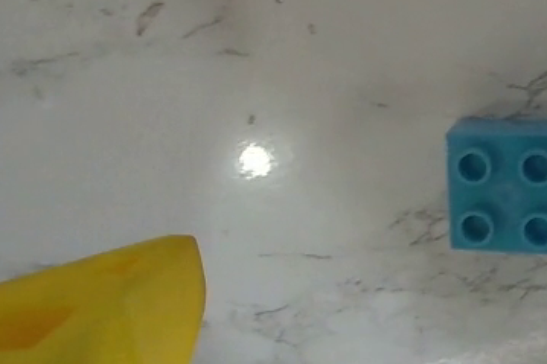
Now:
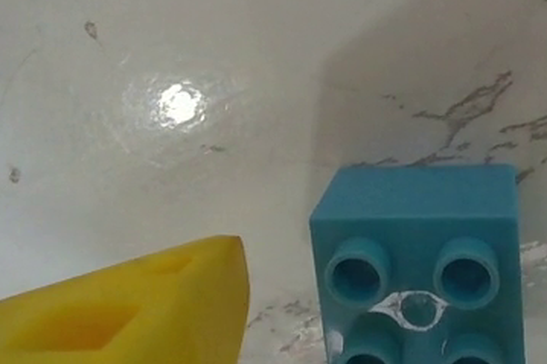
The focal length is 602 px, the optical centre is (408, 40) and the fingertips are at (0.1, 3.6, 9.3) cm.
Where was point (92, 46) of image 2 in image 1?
[310, 40]
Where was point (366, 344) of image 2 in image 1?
[476, 209]
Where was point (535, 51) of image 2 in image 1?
out of view
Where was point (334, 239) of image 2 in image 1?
[460, 147]
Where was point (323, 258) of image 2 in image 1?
[453, 156]
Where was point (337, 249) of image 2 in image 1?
[462, 151]
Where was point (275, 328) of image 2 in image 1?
[408, 228]
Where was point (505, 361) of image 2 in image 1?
out of view
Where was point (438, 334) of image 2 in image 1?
[519, 204]
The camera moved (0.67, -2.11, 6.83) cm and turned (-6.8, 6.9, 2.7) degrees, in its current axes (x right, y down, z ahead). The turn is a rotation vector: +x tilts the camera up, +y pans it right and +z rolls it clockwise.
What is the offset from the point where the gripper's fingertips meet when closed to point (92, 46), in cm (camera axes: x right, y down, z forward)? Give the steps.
Match in image 1: (310, 40)
Lens distortion: small
With the camera's turn undone = (310, 40) rotated by (6.8, -6.9, -2.7) degrees = (231, -26)
Disparity in x = 231 - 92 = 139 px
Pixels from centre = 231 - 408 = -177 px
Depth = (focal length · move right - pixels from centre · move ahead) / disparity = (602 · 0.67 - (-177) · 6.83) / 139 = (403.34 - (-1208.91)) / 139 = 1612.25 / 139 = 11.6 cm
Right of the camera = (x - centre x) · depth / focal length = (92 - 408) · 11.6 / 602 = -6.1 cm
Down from the camera = (y - centre y) · depth / focal length = (46 - 40) · 11.6 / 602 = 0.1 cm
Offset = (right, down, depth) - fingertips = (-6.1, 0.1, 11.6) - (0.1, 3.6, 9.3) = (-6.2, -3.5, 2.3) cm
Between the fingers? no
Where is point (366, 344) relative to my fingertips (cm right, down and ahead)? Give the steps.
Match in image 1: (476, 209)
Lens distortion: small
With the camera's turn undone = (476, 209) rotated by (6.8, -6.9, -2.7) degrees = (408, 132)
Disparity in y = 132 - 344 = -212 px
Pixels from centre = 132 - 40 = 92 px
Depth = (focal length · move down - pixels from centre · move ahead) / disparity = (602 · (-2.11) - 92 · 6.83) / (-212) = (-1270.22 - 628.36) / (-212) = -1898.58 / (-212) = 9.0 cm
Right of the camera = (x - centre x) · depth / focal length = (366 - 408) · 9.0 / 602 = -0.6 cm
Down from the camera = (y - centre y) · depth / focal length = (344 - 40) · 9.0 / 602 = 4.5 cm
Offset = (right, down, depth) - fingertips = (-0.6, 4.5, 9.0) - (0.1, 3.6, 9.3) = (-0.7, 0.9, -0.3) cm
Between the fingers? yes
